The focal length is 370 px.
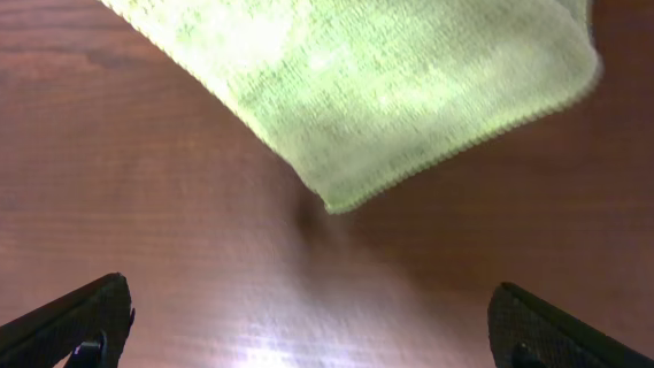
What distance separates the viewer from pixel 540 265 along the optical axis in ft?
0.435

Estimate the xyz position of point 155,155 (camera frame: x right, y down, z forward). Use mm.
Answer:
(-83, -14, 175)

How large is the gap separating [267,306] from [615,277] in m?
0.123

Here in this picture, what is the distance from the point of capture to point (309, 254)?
151 mm

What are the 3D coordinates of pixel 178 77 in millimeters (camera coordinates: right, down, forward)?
(-73, -52, 178)

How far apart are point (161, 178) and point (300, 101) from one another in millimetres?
77

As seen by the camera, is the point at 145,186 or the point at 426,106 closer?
the point at 426,106

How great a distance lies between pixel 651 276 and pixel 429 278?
0.068 m

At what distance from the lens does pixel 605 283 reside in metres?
0.128

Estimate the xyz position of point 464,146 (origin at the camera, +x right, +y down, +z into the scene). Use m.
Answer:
(0.052, -0.014, 0.143)

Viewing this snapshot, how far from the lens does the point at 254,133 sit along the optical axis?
164 millimetres

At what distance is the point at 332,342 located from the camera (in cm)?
14.5

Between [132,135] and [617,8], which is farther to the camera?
[132,135]

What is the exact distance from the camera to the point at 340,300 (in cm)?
14.6

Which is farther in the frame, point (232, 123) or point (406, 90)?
point (232, 123)

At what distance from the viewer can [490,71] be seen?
0.460 ft

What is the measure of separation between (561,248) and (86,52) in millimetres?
241

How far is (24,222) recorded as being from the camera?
0.189 m

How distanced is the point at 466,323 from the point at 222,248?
10.0 centimetres

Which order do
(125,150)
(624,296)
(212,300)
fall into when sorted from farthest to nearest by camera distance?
1. (125,150)
2. (212,300)
3. (624,296)

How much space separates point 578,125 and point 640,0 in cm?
5.0

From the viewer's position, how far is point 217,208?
163 millimetres

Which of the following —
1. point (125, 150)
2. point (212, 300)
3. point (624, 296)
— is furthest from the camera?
point (125, 150)
